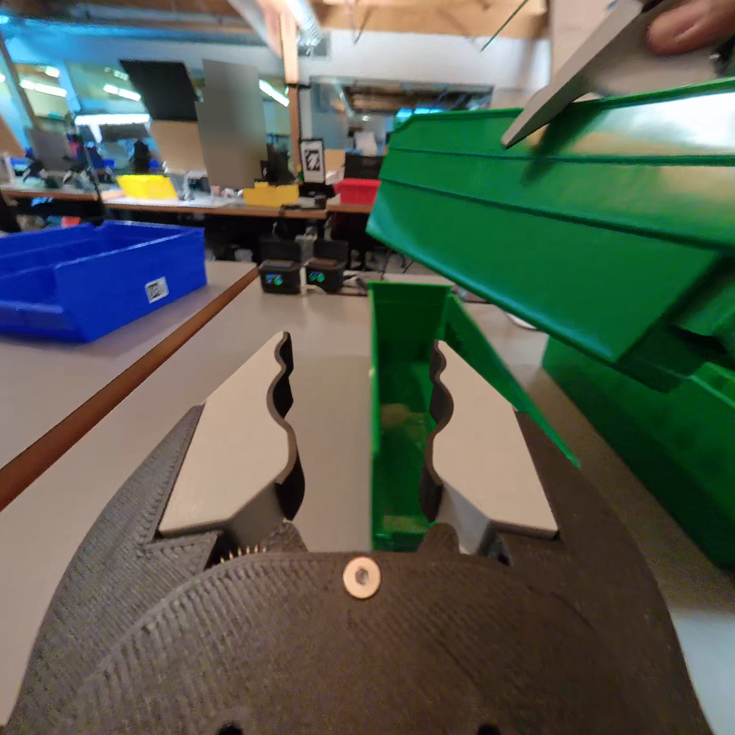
From the viewpoint of this photo, the blue bin near (103, 278) is 404 mm away.
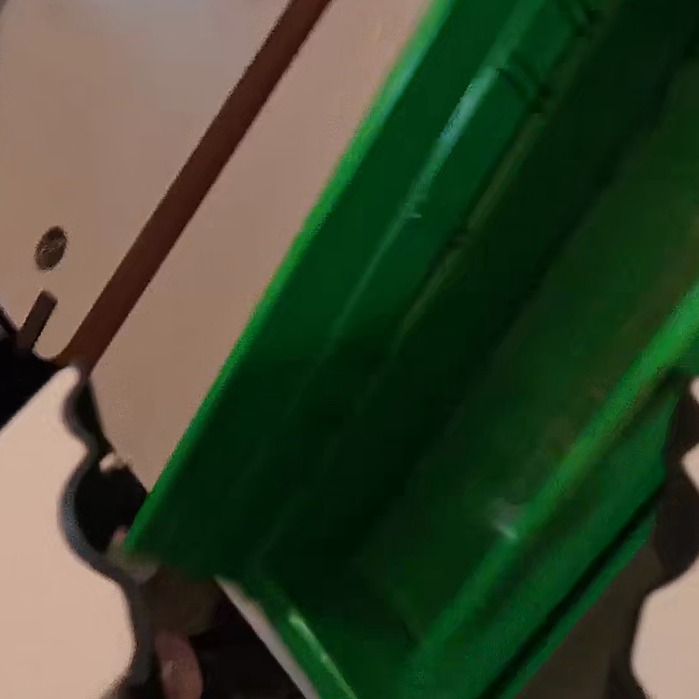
From the viewpoint of this photo, the green bin near (594, 258) is 243 mm away.
